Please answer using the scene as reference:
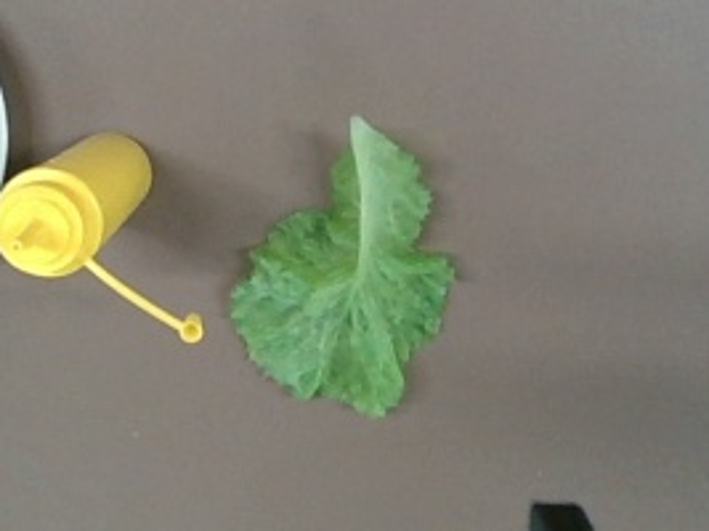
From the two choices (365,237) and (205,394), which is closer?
(365,237)

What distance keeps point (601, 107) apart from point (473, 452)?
0.694 feet

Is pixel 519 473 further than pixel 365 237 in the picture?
Yes

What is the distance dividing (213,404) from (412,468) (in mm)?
122

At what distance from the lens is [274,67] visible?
55.5 centimetres

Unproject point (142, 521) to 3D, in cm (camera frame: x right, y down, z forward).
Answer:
(-12.7, 15.1, 62.3)

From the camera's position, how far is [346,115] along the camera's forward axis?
0.563 m

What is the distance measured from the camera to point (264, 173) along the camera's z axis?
57.1 cm

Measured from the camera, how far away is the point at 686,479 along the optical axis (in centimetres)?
62.1

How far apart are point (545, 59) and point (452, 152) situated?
71mm

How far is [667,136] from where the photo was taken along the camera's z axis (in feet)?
1.866

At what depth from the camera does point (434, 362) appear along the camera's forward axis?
0.601m

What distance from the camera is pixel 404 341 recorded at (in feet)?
1.921

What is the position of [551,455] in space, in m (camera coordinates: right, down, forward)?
(0.113, 0.108, 0.616)

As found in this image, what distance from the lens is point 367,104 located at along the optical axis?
1.844 feet

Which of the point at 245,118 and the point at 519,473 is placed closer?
the point at 245,118

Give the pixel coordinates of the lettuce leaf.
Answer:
(343, 282)

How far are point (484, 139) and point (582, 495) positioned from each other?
21.8 centimetres
